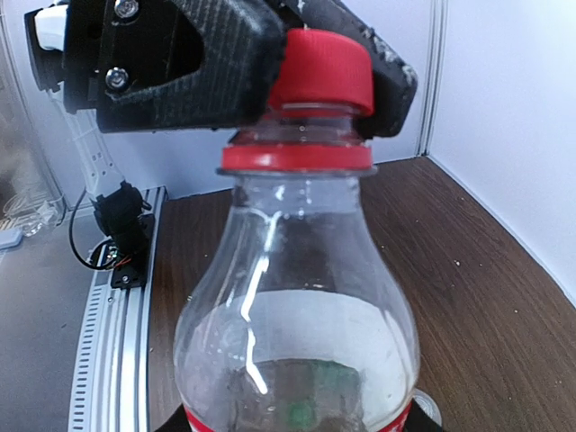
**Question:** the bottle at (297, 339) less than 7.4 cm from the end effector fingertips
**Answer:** Yes

